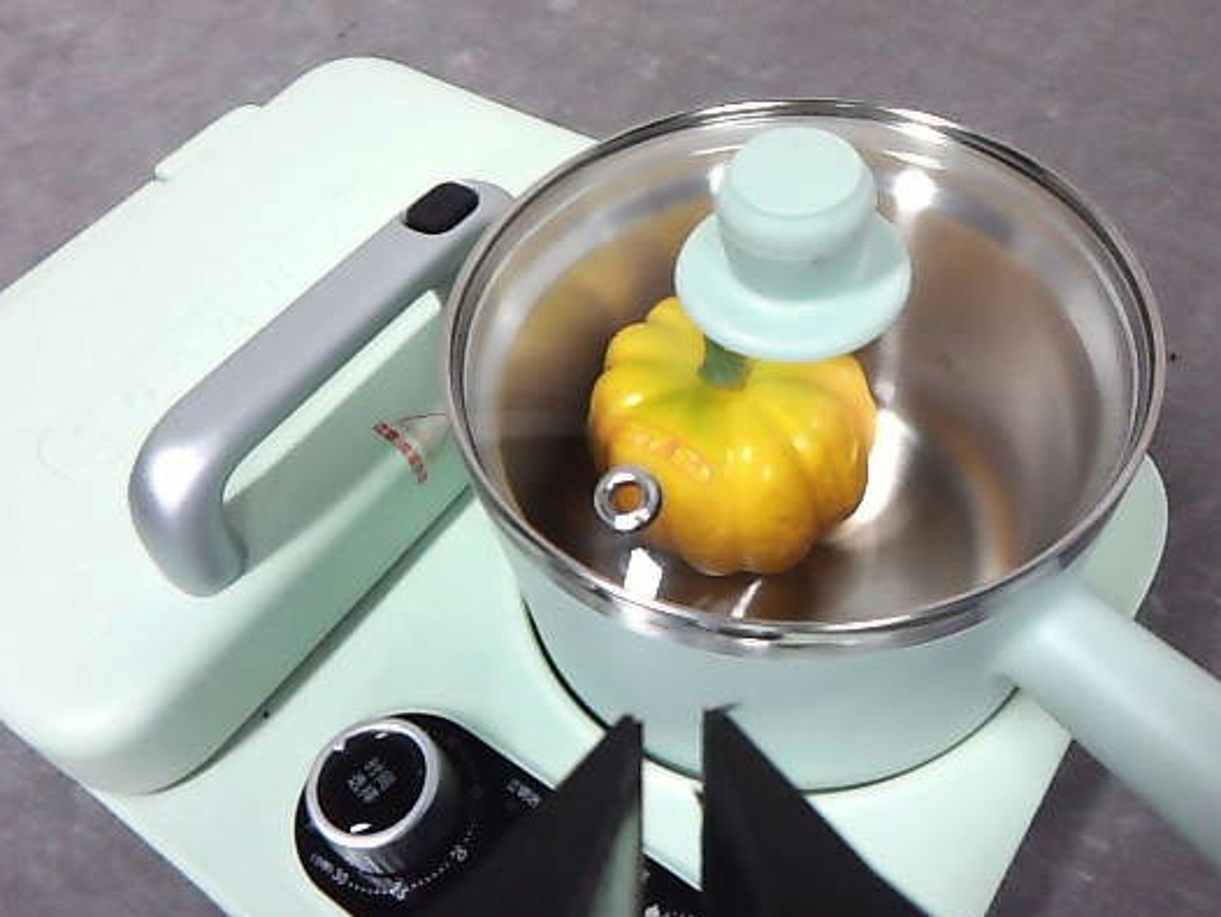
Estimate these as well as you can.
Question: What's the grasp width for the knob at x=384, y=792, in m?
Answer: About 0.037 meters.

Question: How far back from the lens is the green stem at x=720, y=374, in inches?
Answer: About 10.8 inches.

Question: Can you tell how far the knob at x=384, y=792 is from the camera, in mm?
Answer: About 253 millimeters.

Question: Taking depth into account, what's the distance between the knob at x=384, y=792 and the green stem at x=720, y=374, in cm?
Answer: About 13.4 centimeters.

